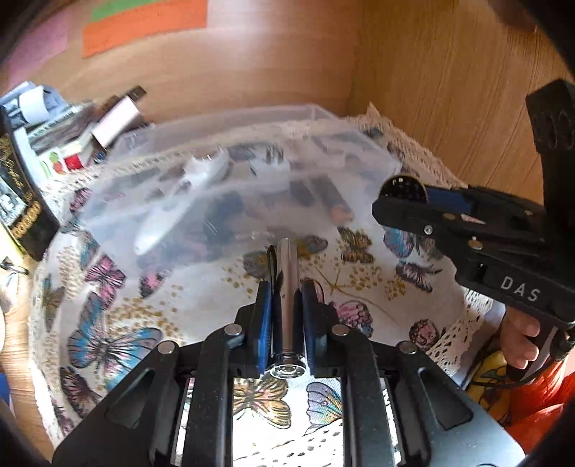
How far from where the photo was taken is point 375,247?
0.201m

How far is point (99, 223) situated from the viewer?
100mm

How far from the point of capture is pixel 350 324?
0.147 metres

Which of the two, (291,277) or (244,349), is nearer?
(244,349)

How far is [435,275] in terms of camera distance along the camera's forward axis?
17.8 cm

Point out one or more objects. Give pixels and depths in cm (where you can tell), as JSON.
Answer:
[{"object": "clear plastic box", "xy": [230, 187]}, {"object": "silver metal cylinder", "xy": [288, 283], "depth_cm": 12.1}]

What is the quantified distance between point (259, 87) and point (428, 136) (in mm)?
310

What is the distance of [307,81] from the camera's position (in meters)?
0.361

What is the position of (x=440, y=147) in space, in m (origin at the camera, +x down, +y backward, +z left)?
(-0.141, -0.282, -0.254)

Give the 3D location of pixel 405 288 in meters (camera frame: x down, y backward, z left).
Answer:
(0.049, -0.171, -0.103)

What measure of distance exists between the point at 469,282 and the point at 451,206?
0.081 metres

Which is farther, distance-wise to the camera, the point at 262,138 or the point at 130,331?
the point at 262,138

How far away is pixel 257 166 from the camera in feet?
0.725

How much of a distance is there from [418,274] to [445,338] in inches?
2.70

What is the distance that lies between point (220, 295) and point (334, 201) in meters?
0.131

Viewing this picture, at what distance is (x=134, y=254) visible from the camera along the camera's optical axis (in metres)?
0.132

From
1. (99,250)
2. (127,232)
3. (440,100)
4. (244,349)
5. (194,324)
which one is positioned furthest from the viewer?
(440,100)

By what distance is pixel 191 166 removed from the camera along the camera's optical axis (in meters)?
0.207
